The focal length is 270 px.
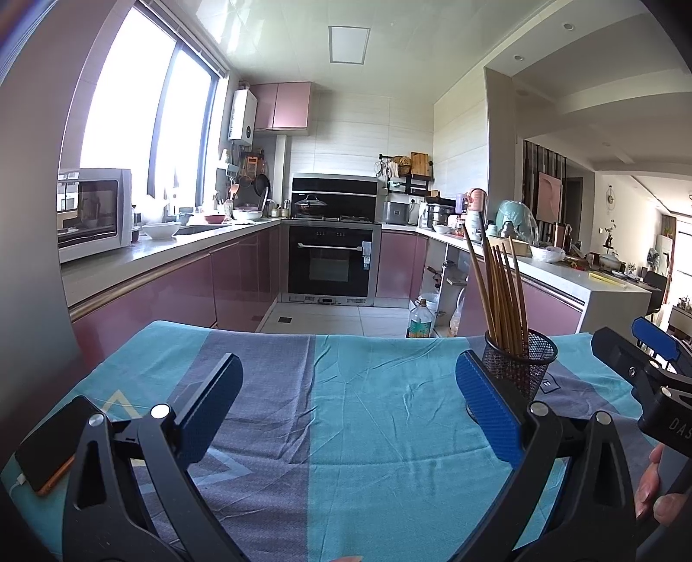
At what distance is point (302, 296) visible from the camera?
102.53 inches

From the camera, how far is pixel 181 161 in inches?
62.70

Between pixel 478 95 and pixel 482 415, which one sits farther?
pixel 478 95

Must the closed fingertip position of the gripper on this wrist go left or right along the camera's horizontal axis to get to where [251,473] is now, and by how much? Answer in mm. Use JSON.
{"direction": "left", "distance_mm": 93}

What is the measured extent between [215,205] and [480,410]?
256.4 centimetres

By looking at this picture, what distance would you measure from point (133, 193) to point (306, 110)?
78.21 inches

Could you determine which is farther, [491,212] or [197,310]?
[491,212]

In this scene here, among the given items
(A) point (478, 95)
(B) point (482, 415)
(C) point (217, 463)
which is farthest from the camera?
(A) point (478, 95)

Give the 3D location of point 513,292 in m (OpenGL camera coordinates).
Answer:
(0.248, -0.019, -0.345)

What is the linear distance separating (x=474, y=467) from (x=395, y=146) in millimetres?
3124

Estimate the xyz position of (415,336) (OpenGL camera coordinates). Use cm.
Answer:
(51.0, -43.6, -196.1)

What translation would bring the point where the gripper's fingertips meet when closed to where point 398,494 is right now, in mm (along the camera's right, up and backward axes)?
(47, -165, -53)

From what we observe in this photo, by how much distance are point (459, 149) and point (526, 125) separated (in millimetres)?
1404

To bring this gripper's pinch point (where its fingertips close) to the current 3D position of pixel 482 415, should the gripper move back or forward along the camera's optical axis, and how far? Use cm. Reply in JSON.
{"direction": "back", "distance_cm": 4.3}

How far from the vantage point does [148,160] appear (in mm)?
1174

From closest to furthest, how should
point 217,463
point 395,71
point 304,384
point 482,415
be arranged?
1. point 482,415
2. point 217,463
3. point 304,384
4. point 395,71

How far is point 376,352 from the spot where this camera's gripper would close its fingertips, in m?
0.320

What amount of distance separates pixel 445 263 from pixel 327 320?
106.5 centimetres

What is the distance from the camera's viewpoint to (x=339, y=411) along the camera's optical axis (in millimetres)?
299

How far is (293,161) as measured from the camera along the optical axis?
9.164 feet

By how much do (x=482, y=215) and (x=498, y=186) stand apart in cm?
42.4

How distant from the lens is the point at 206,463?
0.618 ft

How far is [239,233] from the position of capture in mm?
1380

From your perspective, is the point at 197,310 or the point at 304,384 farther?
the point at 197,310

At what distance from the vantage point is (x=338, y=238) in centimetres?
246.7

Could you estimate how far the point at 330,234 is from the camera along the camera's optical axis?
8.049ft

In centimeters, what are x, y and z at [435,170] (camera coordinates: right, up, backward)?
(97.8, 122.5, -271.9)
